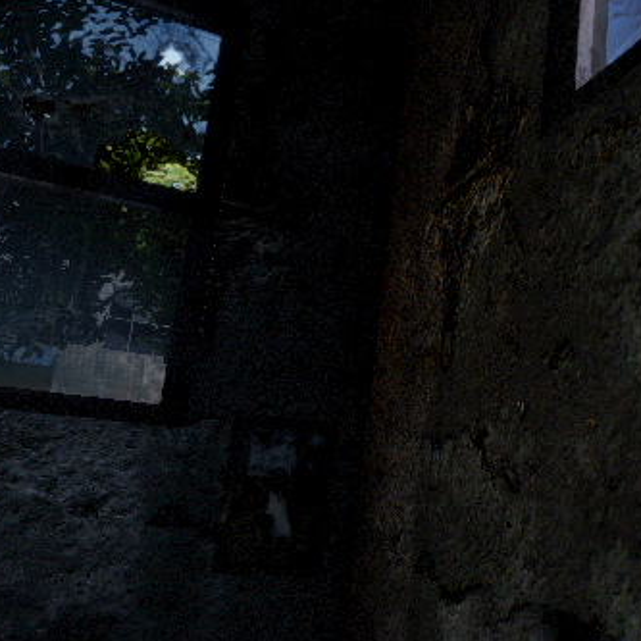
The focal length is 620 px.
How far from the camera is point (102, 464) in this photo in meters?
3.24

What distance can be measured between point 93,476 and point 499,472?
2.10 metres

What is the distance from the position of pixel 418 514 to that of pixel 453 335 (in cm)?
81

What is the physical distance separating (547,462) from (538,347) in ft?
1.28

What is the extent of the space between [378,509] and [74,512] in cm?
150

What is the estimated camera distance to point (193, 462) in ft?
11.0

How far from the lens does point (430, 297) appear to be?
2981mm

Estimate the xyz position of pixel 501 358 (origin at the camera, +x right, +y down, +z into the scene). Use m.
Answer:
(0.68, 0.14, 2.20)

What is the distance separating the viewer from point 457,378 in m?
2.53

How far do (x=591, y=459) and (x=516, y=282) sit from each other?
2.57 feet

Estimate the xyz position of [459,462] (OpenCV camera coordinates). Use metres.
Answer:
(0.56, 0.57, 2.38)

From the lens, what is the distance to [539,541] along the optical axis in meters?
1.77

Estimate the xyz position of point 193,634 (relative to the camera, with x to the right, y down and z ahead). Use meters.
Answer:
(-0.63, 1.62, 3.20)

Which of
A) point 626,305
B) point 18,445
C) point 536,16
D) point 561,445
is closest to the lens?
point 626,305

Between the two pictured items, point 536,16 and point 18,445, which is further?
point 18,445

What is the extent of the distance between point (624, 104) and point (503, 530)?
1396 mm

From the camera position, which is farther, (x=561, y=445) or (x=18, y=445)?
(x=18, y=445)

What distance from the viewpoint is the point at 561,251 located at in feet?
6.36

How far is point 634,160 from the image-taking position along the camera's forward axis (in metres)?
1.66

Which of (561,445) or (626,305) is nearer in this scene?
(626,305)

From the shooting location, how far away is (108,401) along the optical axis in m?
3.34

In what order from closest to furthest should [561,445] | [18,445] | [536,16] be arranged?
[561,445] → [536,16] → [18,445]

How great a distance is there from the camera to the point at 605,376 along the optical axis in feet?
5.30
